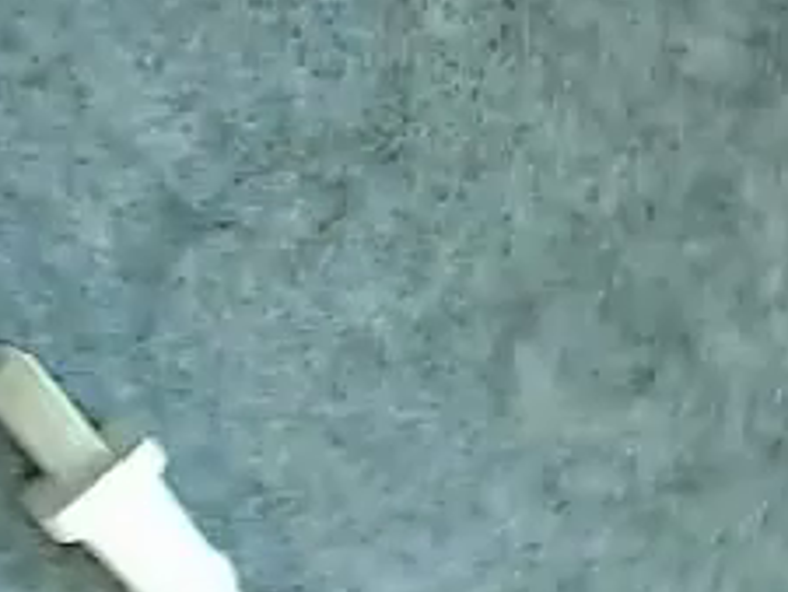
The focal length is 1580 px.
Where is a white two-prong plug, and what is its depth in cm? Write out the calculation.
Location: (103, 506)
Endpoints: (87, 556), (165, 466)
Apparent size = sqrt((165 - 87)^2 + (556 - 466)^2) = 119 px
Real size: about 1.4 cm
Distance from the camera = focal length * real size / apparent size = 1580 * 1.4 / 119 = 18.6 cm
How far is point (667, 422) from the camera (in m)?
0.205
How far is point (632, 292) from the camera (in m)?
0.201
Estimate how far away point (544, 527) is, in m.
0.202
